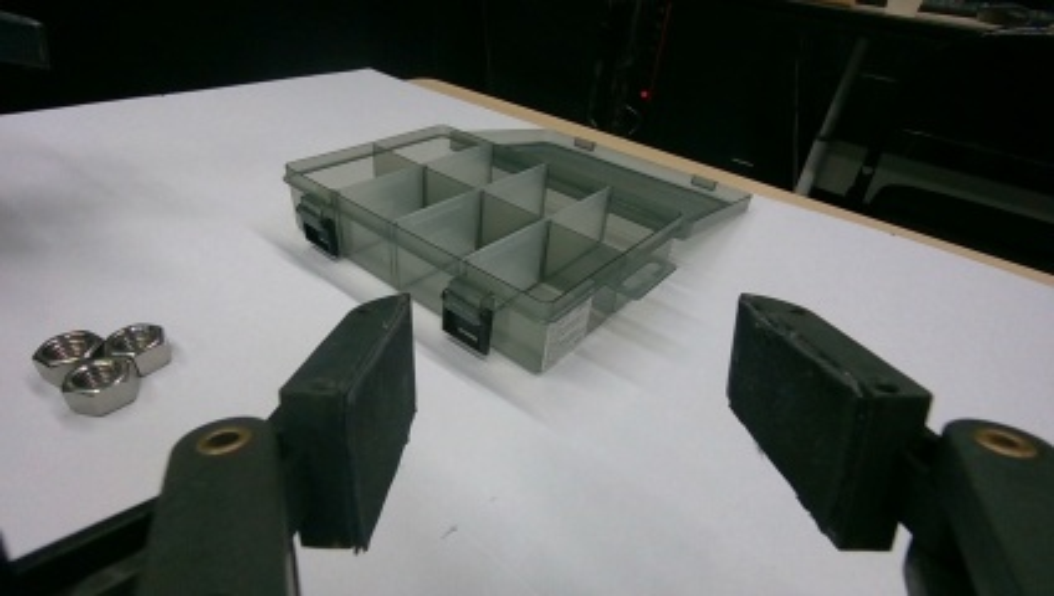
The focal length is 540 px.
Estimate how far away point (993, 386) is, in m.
0.27
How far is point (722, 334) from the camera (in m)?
0.29
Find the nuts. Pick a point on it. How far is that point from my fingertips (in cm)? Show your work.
Where the fingertips would meet: at (568, 328), depth ≈ 11.2 cm
Nuts: at (98, 361), depth ≈ 21.1 cm
Forward = object depth - fingertip depth = 21.1 - 11.2 = 9.9 cm
Right of the fingertips ≈ -17.8 cm
Down from the fingertips ≈ 1.9 cm
Total distance = √(forward² + right² + down²) = √(9.9² + (-17.8)² + 1.9²) = 20.5 cm
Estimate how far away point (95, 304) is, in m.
0.26
